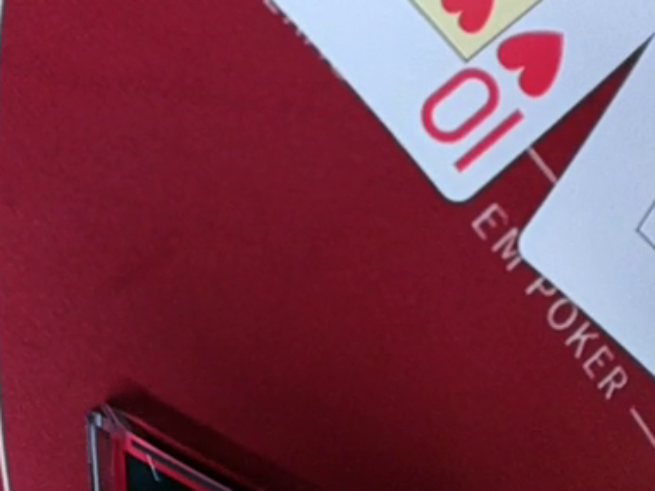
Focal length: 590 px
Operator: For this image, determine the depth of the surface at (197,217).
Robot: roughly 0.091 m
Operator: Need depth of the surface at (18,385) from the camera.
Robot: roughly 0.094 m
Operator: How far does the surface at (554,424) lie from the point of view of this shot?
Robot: roughly 0.094 m
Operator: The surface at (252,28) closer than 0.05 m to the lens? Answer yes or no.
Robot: no
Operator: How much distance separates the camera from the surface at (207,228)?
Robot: roughly 0.091 m
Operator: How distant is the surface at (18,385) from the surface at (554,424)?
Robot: roughly 0.094 m
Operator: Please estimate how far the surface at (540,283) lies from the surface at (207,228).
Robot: roughly 0.054 m
